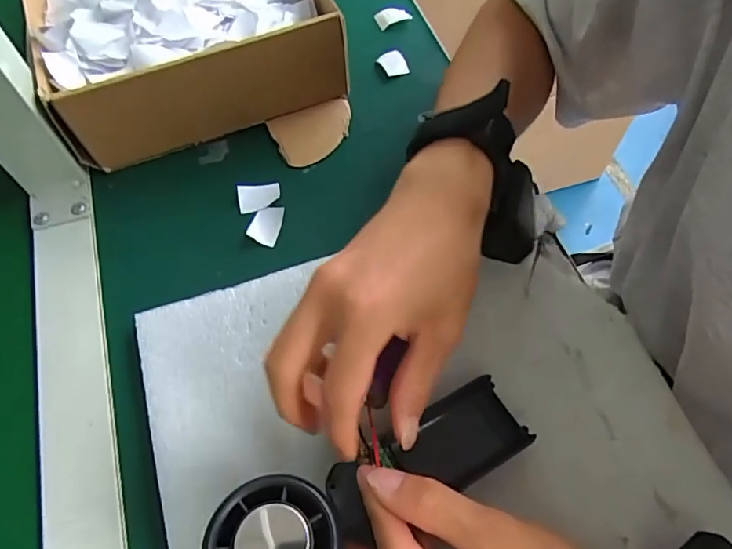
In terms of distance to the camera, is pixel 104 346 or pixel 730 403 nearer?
pixel 730 403

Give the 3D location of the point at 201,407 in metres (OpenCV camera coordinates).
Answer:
(-0.093, 0.075, 0.294)

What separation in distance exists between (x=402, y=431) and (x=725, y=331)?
16.0 centimetres

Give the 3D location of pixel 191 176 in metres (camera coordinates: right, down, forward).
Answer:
(-0.130, -0.072, 0.387)

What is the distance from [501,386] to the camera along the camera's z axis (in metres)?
0.300

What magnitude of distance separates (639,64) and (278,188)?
0.240m

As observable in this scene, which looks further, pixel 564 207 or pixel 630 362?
pixel 564 207

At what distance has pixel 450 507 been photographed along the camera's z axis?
0.211 meters

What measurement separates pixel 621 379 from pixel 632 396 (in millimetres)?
10

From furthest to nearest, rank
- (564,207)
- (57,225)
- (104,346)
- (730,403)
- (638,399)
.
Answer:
(564,207), (57,225), (104,346), (638,399), (730,403)

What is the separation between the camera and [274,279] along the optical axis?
1.082 feet

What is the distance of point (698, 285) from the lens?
9.89 inches

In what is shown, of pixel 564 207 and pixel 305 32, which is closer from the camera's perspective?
pixel 305 32

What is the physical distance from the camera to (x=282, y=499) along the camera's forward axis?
0.222 metres

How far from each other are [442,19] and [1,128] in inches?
25.57

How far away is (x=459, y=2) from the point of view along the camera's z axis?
0.771 metres

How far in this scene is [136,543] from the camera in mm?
267

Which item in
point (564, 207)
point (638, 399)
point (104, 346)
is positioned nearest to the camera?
point (638, 399)

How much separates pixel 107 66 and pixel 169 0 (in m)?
0.064

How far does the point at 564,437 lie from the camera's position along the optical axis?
0.285 m

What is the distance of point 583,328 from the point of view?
310 millimetres

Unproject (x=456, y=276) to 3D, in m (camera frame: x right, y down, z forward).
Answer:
(0.042, 0.001, 0.241)

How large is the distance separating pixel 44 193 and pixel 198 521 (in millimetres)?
254
